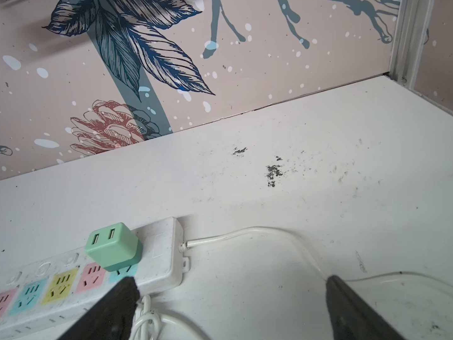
Is the power strip's pixel column index in the image lower than the teal plug's?
Answer: Yes.
Swiping on a touchscreen showing this image from the teal plug straight over to the power strip, would the swipe go left or right?
Answer: Left.
